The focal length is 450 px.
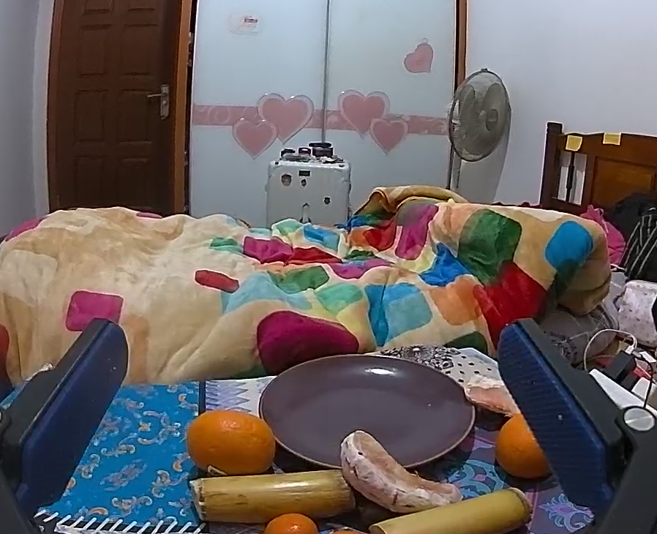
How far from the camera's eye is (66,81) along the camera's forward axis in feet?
7.447

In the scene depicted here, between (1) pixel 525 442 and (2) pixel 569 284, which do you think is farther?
(2) pixel 569 284

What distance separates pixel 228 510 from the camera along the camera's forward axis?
0.268 m

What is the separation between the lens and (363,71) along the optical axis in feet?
7.095

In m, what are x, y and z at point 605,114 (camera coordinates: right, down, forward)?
(1.063, -0.533, 1.403)

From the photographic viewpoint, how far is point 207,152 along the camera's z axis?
211.2 centimetres

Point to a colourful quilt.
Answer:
(312, 294)

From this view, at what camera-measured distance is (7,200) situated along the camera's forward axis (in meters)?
2.014

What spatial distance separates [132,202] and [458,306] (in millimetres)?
2391

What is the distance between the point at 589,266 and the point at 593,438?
854mm

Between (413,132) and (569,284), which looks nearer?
(569,284)

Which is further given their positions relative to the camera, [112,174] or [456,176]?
[112,174]

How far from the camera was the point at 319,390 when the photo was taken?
0.444m

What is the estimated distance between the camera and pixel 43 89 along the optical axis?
2.230m

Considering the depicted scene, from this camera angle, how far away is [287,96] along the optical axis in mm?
2120

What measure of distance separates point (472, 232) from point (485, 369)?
19.28 inches

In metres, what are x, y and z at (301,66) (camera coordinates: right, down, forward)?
(-0.131, -0.993, 2.088)

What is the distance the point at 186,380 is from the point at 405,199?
0.883 m
